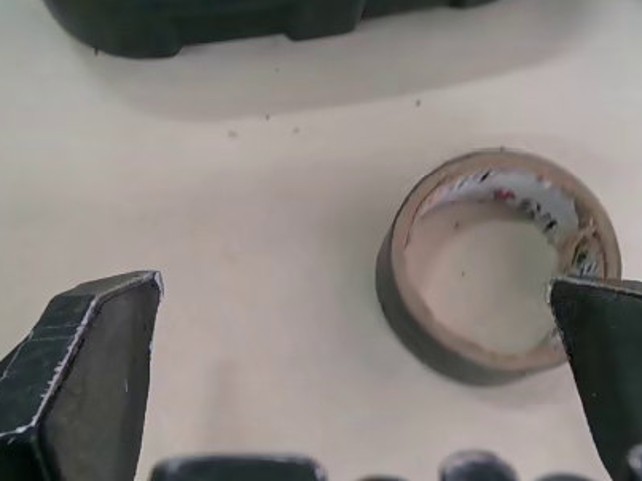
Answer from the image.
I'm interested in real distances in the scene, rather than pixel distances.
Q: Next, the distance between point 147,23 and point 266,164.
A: About 1.6 inches, straight-line.
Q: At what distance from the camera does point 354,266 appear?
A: Around 5.7 inches.
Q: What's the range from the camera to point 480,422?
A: Around 5.3 inches.
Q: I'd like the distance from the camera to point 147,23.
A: About 5.5 inches from the camera.
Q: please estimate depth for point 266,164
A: Estimated at 6.0 inches.
